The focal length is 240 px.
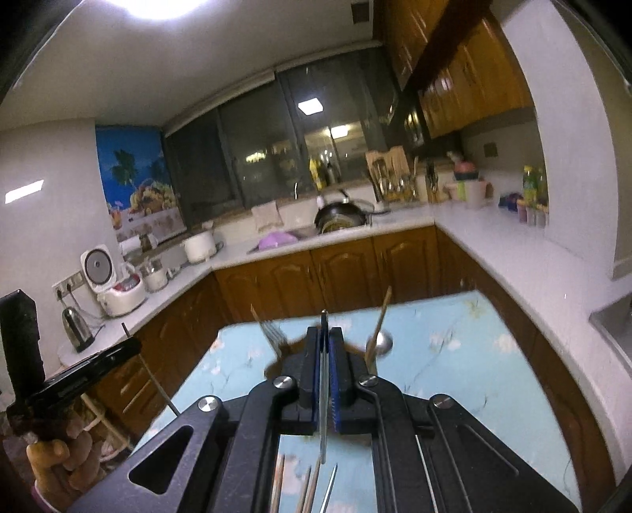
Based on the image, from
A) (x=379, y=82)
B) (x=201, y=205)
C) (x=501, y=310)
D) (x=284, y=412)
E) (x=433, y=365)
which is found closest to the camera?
(x=284, y=412)

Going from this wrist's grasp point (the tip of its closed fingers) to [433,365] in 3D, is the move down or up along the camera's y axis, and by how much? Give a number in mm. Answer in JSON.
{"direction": "down", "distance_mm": 141}

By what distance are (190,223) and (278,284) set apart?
4.677 feet

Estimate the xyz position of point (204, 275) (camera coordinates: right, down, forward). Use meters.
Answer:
(-0.761, 0.028, 1.471)

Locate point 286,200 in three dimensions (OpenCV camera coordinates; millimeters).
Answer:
(-270, -553, 1850)

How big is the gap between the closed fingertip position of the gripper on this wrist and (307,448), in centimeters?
30.5

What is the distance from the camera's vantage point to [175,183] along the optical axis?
206.4 cm

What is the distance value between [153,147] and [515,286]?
2.802 m

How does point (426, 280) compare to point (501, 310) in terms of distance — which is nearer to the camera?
point (501, 310)

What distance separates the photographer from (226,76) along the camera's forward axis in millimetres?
1456

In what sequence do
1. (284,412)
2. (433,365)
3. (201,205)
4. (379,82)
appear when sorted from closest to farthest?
1. (284,412)
2. (433,365)
3. (379,82)
4. (201,205)

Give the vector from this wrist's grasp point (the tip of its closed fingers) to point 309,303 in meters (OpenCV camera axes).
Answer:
(-0.075, 0.165, 1.379)

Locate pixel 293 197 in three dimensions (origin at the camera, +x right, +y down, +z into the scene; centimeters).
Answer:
(-21.8, -59.2, 188.5)

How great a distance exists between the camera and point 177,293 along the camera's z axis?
1201 mm

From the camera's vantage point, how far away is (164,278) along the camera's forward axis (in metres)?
1.378

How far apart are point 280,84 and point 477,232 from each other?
192.4 centimetres

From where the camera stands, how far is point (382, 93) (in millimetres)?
1534

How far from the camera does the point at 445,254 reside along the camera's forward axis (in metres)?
1.097

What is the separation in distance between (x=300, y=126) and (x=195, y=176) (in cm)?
114.2

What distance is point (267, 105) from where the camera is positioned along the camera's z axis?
1.727m

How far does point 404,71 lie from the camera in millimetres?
1154

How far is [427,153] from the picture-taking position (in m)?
1.631

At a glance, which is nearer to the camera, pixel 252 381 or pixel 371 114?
pixel 252 381

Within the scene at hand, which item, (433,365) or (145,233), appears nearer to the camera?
(433,365)

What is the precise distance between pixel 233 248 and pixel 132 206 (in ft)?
3.306

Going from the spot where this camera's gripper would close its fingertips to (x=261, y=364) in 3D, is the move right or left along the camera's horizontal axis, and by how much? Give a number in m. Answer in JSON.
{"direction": "left", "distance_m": 0.144}

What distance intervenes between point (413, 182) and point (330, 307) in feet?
3.242
